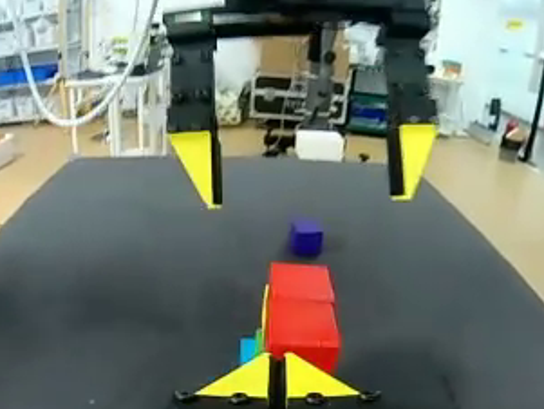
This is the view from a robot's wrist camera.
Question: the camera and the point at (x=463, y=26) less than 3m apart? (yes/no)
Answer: No

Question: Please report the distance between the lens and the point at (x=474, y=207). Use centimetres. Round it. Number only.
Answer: 245

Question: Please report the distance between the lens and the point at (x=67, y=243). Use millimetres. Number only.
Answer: 412

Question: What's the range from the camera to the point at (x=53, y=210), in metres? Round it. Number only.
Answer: 0.48

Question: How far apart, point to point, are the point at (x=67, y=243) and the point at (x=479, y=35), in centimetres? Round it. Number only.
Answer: 512

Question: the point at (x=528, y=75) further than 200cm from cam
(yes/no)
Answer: Yes

